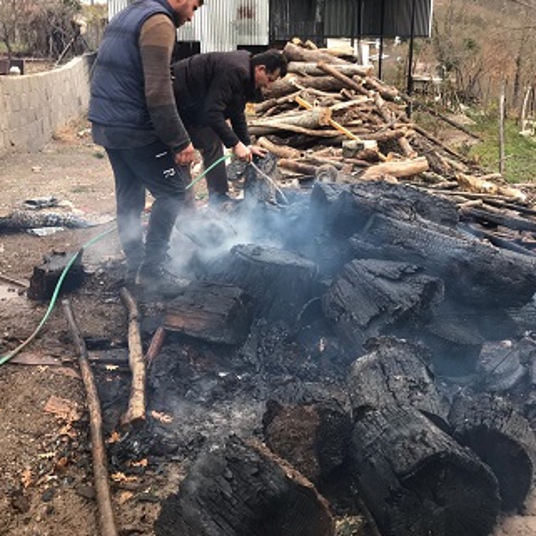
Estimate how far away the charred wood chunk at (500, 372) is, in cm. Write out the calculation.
Endpoints: (480, 370), (527, 370)
True span: about 29.3 cm
Apparent span = 527 - 480 = 47 px
Focal length: about 560 px
Distance from the camera = focal length * true span / apparent span = 560 * 29.3 / 47 = 349.1 cm
